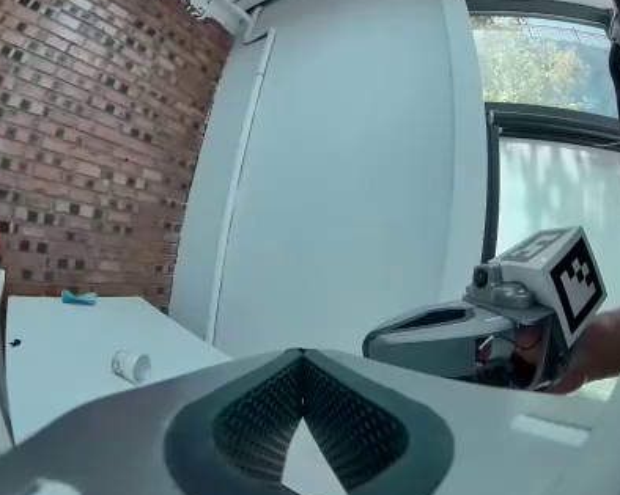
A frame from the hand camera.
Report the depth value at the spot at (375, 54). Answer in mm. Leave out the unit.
803
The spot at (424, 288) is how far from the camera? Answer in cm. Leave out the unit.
66.9
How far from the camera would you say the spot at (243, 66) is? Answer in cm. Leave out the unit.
117.6
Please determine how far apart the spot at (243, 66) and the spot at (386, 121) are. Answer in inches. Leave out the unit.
40.0
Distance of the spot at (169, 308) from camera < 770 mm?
Nope
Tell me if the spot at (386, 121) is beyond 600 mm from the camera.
Yep
